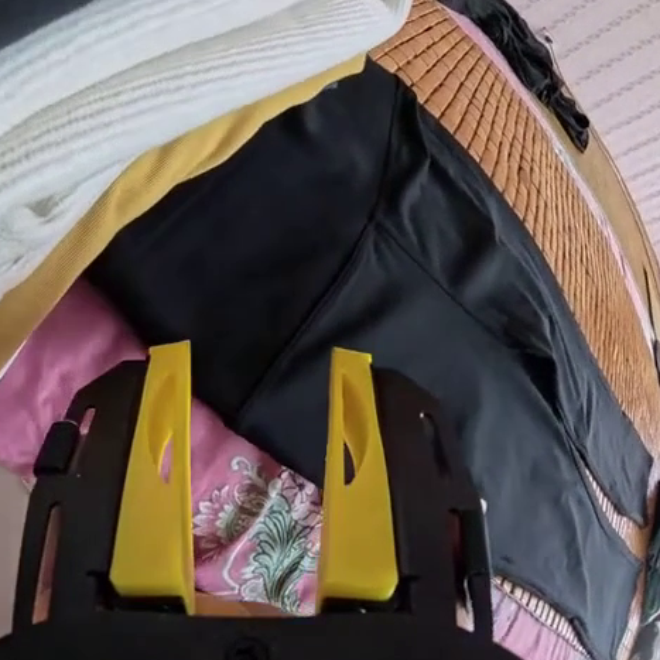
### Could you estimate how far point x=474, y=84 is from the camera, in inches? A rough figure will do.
Around 23 in

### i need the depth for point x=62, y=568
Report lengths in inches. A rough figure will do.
Around 2 in

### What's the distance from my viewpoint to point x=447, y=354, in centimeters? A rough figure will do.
Around 30 cm

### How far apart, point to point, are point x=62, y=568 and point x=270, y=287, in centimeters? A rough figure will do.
Around 19 cm

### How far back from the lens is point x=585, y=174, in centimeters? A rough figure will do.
Around 99 cm

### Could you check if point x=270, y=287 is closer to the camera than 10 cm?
No

